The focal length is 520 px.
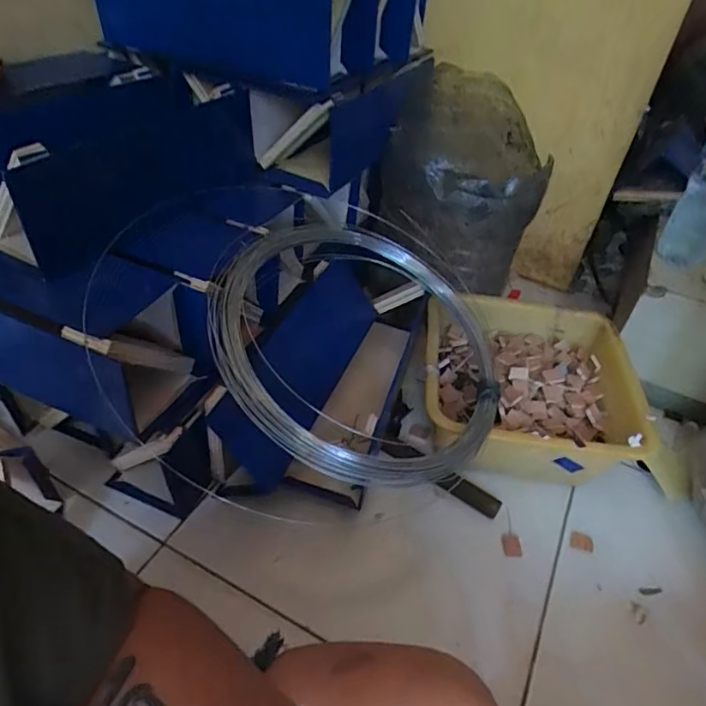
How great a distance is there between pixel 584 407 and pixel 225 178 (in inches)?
21.95

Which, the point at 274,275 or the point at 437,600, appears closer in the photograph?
the point at 437,600

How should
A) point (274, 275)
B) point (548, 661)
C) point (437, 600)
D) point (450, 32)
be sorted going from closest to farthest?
1. point (548, 661)
2. point (437, 600)
3. point (274, 275)
4. point (450, 32)

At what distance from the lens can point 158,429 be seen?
0.549 meters

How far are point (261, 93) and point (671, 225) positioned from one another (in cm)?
58.8

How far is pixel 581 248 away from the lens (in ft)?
3.176

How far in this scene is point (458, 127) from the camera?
888mm

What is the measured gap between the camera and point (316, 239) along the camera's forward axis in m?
0.650

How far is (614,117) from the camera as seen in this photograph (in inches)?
33.83

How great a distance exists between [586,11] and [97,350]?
0.851 metres

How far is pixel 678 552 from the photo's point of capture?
2.029 feet

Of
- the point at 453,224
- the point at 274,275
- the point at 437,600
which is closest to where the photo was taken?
the point at 437,600

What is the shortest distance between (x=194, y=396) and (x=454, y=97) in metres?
0.641

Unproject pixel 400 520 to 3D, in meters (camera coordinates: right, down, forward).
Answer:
(0.059, 0.206, 0.639)

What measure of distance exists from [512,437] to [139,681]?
1.468 feet

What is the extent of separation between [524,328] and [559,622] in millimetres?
405

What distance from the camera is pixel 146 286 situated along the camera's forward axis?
0.517 metres

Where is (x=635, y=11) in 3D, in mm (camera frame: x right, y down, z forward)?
(420, -507, 770)

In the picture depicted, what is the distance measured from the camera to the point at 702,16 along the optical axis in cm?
117.2

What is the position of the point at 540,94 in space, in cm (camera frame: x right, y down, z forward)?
(32.4, -44.8, 89.8)

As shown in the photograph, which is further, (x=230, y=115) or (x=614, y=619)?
(x=230, y=115)

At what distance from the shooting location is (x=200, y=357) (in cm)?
63.7

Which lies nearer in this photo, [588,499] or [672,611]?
[672,611]
